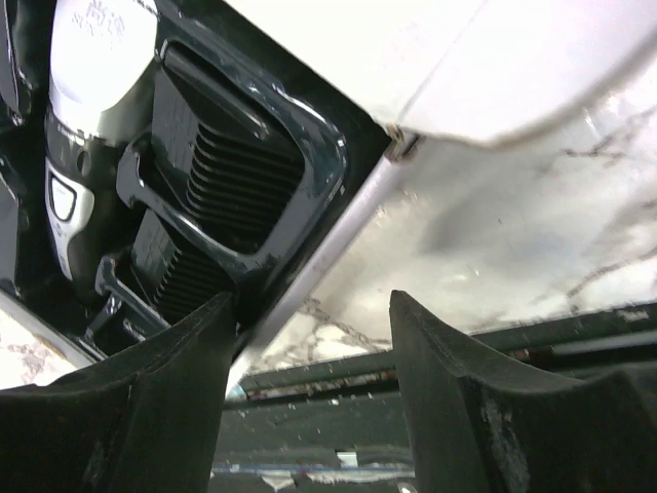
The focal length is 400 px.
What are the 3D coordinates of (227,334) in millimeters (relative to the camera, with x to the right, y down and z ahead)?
(-32, 27, 125)

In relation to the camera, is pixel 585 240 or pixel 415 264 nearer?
pixel 585 240

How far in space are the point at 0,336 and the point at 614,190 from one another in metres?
0.510

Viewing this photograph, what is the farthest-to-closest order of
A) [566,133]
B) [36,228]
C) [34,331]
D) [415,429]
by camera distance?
[34,331] > [36,228] > [566,133] > [415,429]

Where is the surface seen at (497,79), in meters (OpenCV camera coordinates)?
(0.030, -0.031, 0.072)

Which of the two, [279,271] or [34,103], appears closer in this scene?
[279,271]

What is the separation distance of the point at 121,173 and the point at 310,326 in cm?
11.9

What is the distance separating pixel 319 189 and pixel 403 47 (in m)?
0.040

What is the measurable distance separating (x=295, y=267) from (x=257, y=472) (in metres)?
0.271

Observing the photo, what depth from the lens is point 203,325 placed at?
109mm

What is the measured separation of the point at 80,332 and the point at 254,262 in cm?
13.7

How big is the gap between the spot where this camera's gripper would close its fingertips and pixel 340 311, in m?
0.055

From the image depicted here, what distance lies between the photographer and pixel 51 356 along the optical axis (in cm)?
37.3

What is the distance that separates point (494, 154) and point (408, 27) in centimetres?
7.5

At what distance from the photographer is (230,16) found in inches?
3.87

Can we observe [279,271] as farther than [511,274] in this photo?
No

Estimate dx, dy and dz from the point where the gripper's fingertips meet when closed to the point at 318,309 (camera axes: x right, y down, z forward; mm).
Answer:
(0, 12, 58)

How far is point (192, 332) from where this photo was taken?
4.02 inches

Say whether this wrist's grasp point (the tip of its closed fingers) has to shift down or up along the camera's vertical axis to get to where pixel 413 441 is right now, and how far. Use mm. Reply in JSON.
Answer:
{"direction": "down", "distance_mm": 32}

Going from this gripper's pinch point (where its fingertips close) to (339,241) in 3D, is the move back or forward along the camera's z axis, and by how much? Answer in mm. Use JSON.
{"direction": "back", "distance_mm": 40}

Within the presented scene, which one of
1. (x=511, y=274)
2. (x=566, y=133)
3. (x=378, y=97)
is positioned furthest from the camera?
(x=511, y=274)

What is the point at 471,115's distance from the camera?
0.077m

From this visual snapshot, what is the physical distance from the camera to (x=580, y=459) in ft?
0.134

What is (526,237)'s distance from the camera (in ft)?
0.485

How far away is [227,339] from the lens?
0.410 feet

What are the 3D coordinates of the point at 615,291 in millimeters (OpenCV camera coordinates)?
(103, 15, 145)

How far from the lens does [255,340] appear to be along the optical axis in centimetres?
14.1
